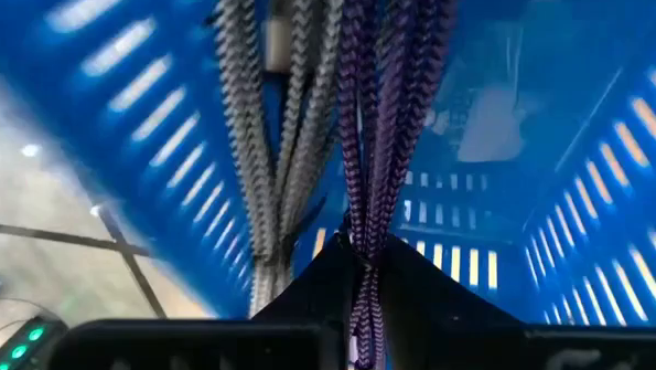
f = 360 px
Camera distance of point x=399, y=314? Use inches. 3.0 inches
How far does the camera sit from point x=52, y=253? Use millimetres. 1911 millimetres
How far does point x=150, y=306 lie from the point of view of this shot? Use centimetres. 201.3 centimetres
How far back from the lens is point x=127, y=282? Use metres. 1.909 metres
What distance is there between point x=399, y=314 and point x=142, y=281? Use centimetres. 210.7 centimetres
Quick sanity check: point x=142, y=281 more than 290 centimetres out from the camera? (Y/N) N
